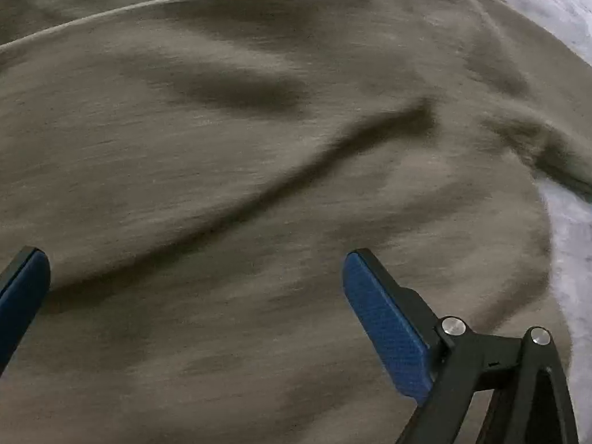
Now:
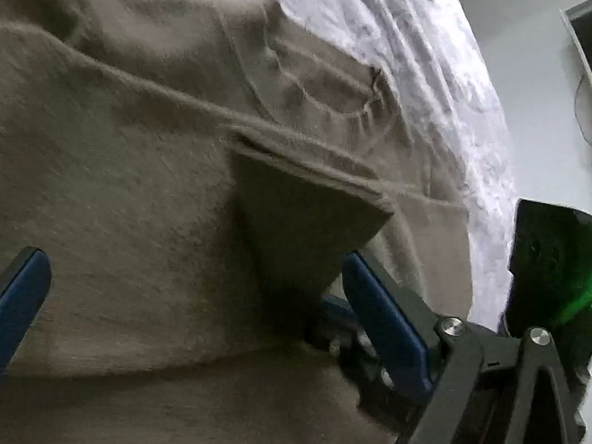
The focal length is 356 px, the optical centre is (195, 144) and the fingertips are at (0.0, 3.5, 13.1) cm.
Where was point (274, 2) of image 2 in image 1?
out of view
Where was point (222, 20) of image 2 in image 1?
out of view
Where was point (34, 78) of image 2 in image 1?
out of view
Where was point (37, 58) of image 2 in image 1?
out of view
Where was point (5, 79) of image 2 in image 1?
out of view
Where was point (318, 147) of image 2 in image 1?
[139, 9]
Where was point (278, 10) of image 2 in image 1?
out of view
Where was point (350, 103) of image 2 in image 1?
out of view
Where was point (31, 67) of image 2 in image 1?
out of view
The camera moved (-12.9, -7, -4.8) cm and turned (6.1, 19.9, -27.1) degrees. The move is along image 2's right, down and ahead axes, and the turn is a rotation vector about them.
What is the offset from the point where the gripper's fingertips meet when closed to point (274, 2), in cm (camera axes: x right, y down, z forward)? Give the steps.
Same point in image 1: out of view, so can't triangulate
Depth by eye: about 20.8 cm
Right of the camera: about 5.0 cm
Down from the camera: about -9.0 cm
From the fingertips = (right, down, depth) - fingertips = (5.0, -9.0, 20.8) - (0.0, 3.5, 13.1) = (5.0, -12.5, 7.7) cm
Between the fingers? no
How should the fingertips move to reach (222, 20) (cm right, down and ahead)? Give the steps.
Same point in image 1: out of view, so can't triangulate
Depth by eye: about 18.8 cm
Right of the camera: about 1.5 cm
Down from the camera: about -6.9 cm
From the fingertips = (right, down, depth) - fingertips = (1.5, -6.9, 18.8) - (0.0, 3.5, 13.1) = (1.5, -10.4, 5.7) cm
Between the fingers? no
